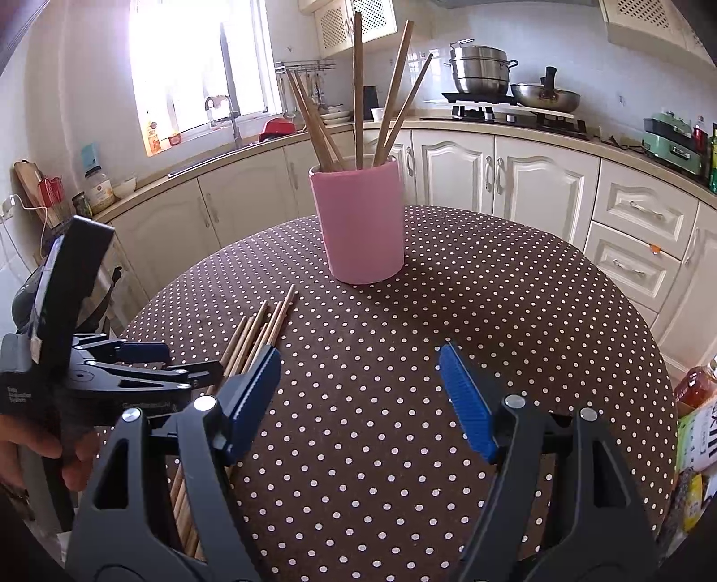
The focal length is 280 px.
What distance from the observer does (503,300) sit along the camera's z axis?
222 mm

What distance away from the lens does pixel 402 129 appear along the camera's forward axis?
3.721 feet

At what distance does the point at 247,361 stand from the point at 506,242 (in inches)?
11.89

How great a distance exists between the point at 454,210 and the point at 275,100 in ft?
5.70

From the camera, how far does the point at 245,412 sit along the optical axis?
2.98 inches

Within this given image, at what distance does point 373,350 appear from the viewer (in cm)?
20.4

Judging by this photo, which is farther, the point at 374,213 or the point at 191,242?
the point at 191,242

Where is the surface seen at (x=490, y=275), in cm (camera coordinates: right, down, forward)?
(13.0, -0.4, 25.5)

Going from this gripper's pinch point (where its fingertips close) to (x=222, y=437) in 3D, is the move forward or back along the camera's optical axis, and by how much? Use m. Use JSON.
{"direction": "back", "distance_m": 0.066}

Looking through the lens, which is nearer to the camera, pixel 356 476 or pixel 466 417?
pixel 466 417

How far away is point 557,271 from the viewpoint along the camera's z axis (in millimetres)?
237

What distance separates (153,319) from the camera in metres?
0.27

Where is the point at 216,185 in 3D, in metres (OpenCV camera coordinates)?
(-0.613, -0.402, 1.039)

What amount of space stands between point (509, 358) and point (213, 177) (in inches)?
47.77

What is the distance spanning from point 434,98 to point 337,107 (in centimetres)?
65.5

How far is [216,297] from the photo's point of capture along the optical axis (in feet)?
0.95

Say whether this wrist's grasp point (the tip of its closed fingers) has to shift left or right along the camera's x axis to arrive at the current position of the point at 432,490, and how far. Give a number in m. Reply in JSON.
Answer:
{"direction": "right", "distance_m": 0.038}

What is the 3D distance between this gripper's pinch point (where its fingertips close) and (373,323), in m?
0.10

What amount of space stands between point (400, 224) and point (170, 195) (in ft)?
3.56

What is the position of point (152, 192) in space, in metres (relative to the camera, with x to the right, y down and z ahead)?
(-0.834, -0.350, 0.856)

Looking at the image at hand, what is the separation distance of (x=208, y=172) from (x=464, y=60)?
1196 mm

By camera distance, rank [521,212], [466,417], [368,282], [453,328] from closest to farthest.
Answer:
[466,417] < [453,328] < [368,282] < [521,212]

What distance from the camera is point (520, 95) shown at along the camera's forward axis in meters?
0.78

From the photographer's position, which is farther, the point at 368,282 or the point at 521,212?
the point at 521,212

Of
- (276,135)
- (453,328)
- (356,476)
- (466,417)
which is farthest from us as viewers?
(276,135)

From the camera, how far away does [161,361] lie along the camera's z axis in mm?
201

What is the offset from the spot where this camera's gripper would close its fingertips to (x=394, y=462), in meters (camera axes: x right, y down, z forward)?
(0.019, 0.067, 0.001)
